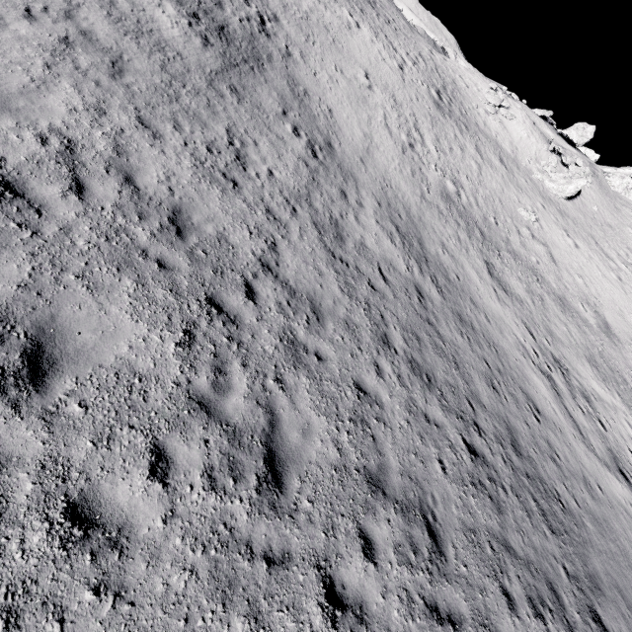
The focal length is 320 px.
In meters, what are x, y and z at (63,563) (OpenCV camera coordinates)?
(-3.05, 2.99, 3.82)

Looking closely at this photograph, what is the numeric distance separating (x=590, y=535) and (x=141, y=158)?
57.1 feet

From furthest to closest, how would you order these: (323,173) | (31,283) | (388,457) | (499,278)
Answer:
1. (499,278)
2. (323,173)
3. (388,457)
4. (31,283)

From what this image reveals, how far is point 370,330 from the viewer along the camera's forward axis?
9641 millimetres

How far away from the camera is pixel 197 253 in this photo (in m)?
7.45

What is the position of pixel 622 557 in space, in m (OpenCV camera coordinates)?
(10.25, 8.07, 10.56)

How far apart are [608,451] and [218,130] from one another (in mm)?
21041

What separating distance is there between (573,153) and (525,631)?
5472cm

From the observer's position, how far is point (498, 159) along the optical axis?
29172 millimetres

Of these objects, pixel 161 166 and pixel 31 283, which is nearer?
pixel 31 283

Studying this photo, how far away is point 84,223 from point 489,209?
24966mm

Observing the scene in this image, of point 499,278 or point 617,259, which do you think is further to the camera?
point 617,259

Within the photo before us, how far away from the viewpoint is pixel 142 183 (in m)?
7.61

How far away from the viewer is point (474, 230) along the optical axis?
20.4m

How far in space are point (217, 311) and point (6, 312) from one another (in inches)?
130

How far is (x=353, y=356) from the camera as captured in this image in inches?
337

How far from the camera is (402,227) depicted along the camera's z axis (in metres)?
14.9

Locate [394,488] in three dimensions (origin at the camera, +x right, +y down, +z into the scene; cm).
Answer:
(175, 383, 703)

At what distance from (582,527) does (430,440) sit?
674cm

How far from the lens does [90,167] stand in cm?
702

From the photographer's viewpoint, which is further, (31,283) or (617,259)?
(617,259)

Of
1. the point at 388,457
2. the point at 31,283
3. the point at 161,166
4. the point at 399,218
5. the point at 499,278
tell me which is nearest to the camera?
the point at 31,283

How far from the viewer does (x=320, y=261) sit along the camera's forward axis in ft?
32.9
